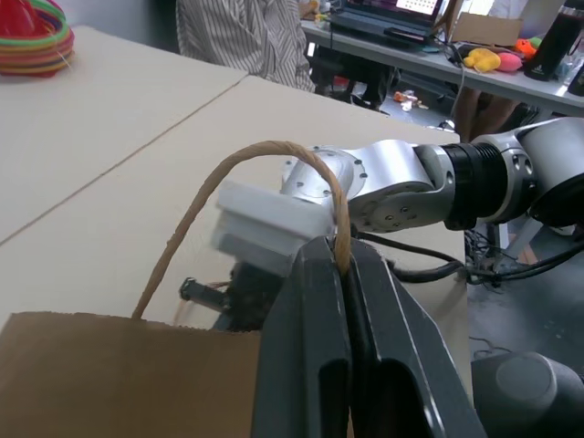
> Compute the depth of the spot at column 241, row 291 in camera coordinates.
0.188 meters
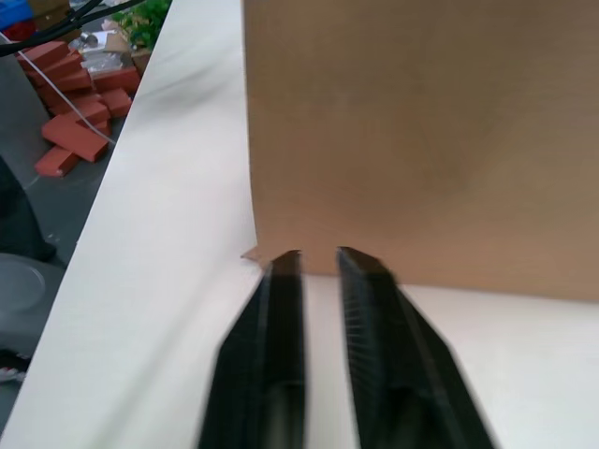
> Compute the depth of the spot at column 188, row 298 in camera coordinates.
0.167 meters
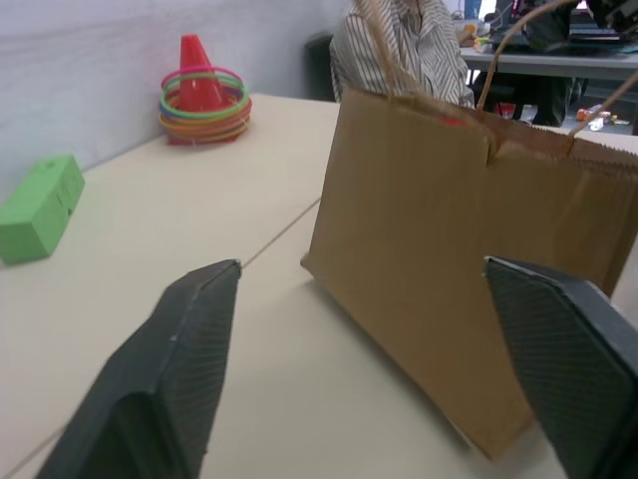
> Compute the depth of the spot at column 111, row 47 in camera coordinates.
0.648 meters
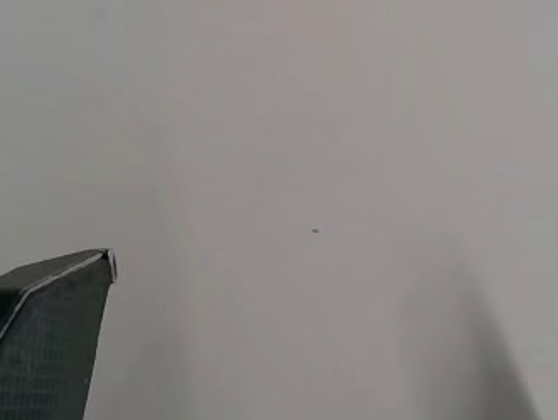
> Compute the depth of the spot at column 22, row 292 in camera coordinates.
0.071 meters
